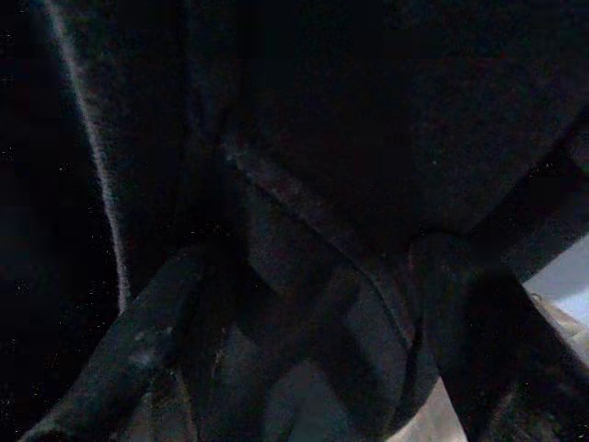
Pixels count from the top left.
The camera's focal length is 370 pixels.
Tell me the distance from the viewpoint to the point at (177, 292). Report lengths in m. about 0.064 m
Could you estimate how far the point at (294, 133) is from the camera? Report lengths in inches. about 2.9 in
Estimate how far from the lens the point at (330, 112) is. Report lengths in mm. about 73 mm
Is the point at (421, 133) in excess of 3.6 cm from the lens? yes
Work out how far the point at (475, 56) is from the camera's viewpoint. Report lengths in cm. about 6.9 cm
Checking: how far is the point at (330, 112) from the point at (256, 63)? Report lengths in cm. about 1.7 cm
